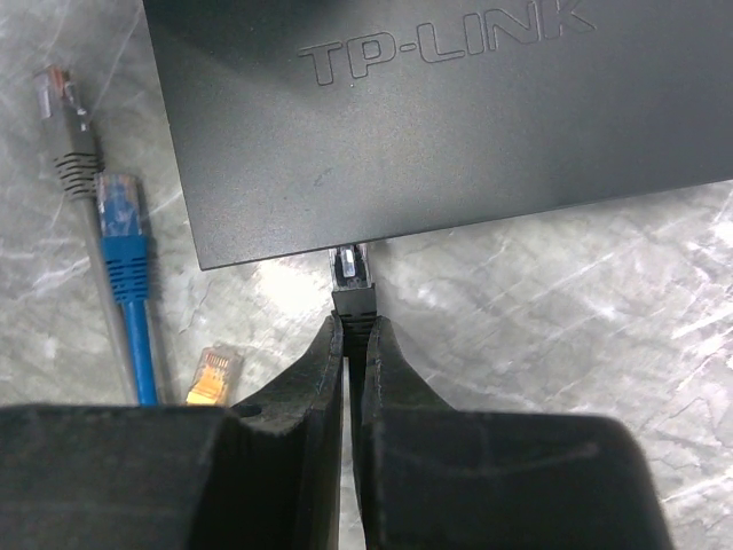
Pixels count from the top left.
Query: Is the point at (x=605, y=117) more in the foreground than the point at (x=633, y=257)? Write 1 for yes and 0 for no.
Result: 1
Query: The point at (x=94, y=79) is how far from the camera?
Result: 152mm.
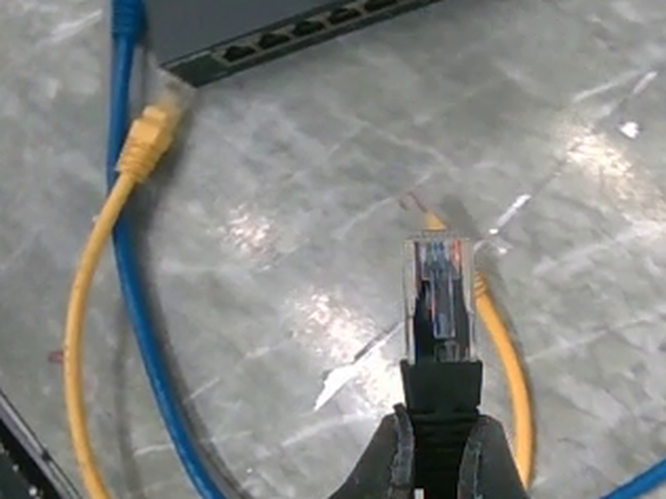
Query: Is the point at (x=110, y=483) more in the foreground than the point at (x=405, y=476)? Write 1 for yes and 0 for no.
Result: 0
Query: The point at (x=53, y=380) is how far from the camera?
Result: 363mm.
